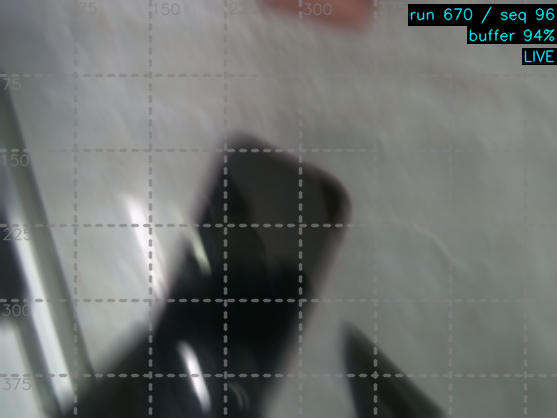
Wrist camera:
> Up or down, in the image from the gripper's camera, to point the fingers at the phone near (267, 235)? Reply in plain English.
Per the wrist feed, pointing the jaws at the phone near (267, 235) needs a move up.
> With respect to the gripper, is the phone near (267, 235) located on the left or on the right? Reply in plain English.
To line up with the phone near (267, 235), the gripper must shift right.
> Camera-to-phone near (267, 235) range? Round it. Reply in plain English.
The image puts the phone near (267, 235) at a depth of 5 in.
